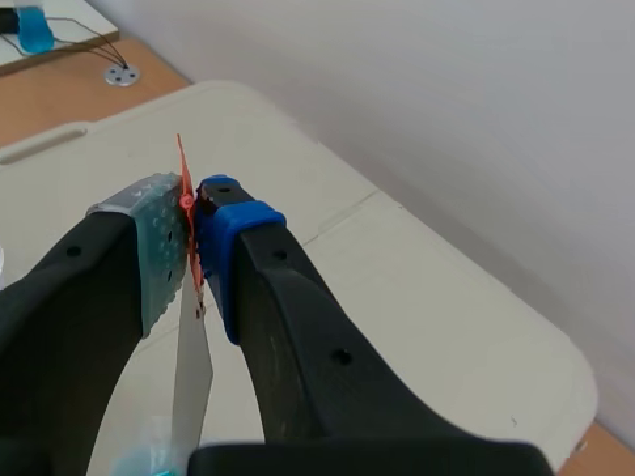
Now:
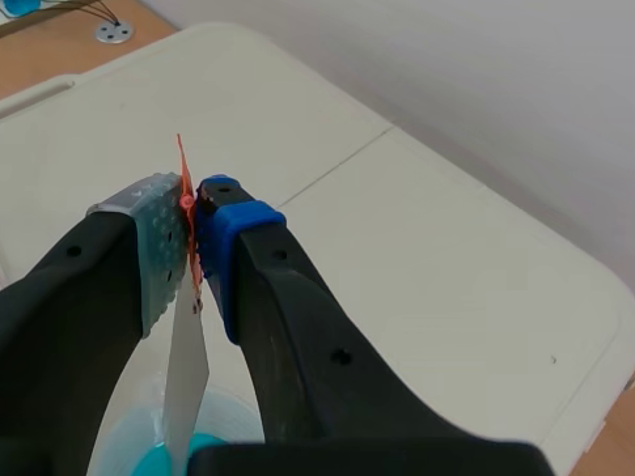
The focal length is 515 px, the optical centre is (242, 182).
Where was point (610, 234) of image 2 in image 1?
[576, 301]
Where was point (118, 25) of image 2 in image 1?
[126, 68]
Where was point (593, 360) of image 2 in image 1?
[549, 421]
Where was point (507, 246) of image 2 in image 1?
[477, 310]
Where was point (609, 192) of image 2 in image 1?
[574, 263]
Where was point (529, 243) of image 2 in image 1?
[497, 308]
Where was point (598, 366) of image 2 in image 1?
[554, 428]
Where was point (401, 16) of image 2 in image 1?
[392, 87]
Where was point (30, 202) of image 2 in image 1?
[41, 242]
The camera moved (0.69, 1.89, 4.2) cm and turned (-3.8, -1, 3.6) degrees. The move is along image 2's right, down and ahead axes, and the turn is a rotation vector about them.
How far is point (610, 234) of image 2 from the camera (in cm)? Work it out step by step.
In image 1: (576, 301)
Lens distortion: too large to triangulate
Estimated depth ≈ 54.9 cm
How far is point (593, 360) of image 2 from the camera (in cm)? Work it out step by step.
In image 1: (549, 421)
Lens distortion: too large to triangulate
Estimated depth ≈ 37.3 cm
